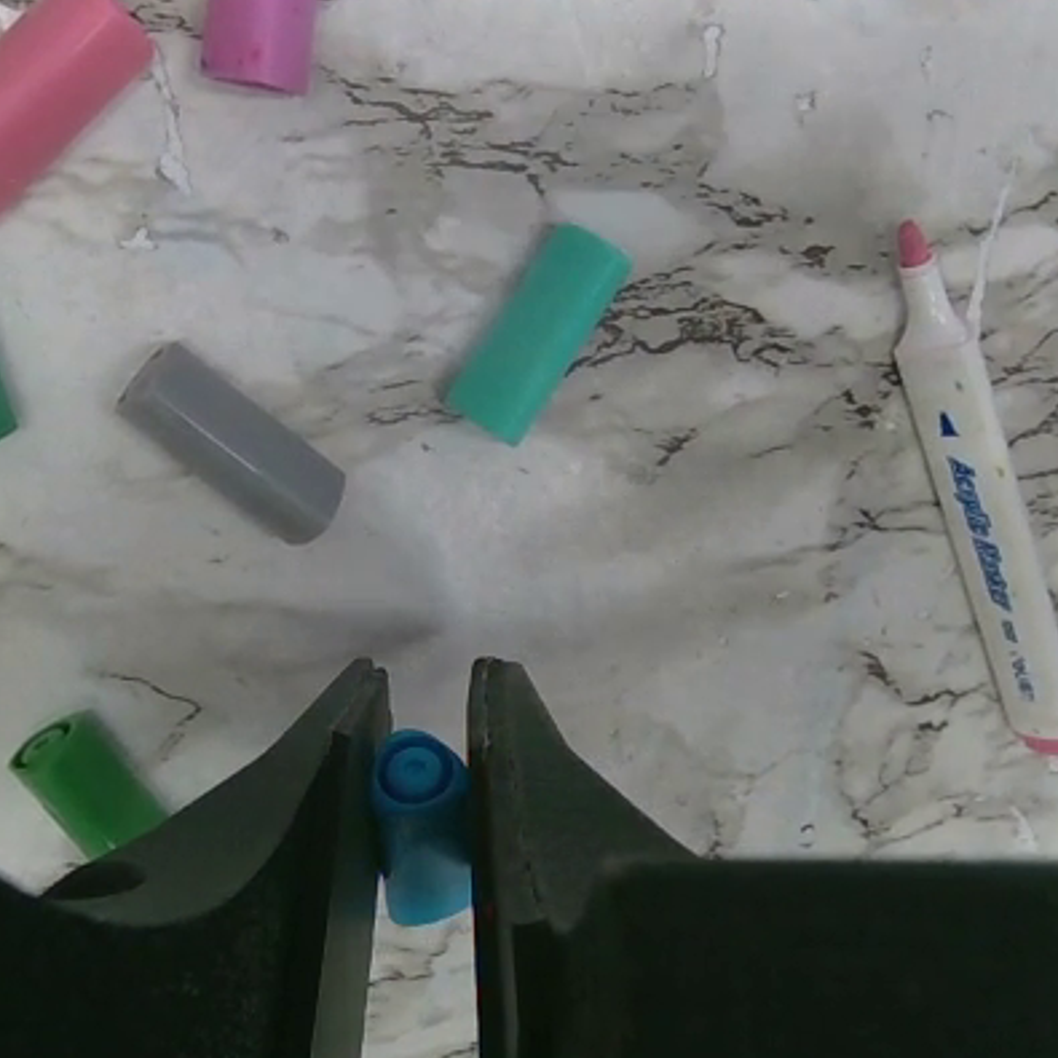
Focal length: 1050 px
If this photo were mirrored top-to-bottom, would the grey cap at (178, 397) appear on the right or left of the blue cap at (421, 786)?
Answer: left
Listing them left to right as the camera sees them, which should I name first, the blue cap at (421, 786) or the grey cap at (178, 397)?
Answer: the grey cap
